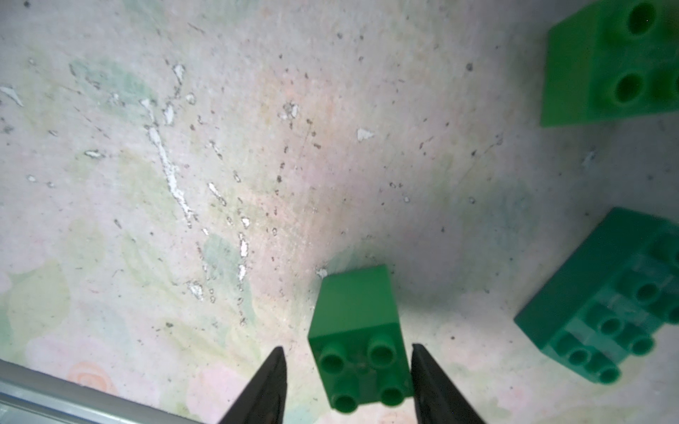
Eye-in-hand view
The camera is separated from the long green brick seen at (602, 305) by 9.3 cm.
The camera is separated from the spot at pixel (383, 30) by 8.8 cm.
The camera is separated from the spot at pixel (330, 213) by 10.7 cm.
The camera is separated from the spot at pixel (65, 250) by 12.0 cm.
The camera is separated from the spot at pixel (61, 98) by 10.0 cm.
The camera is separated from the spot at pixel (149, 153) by 10.5 cm.
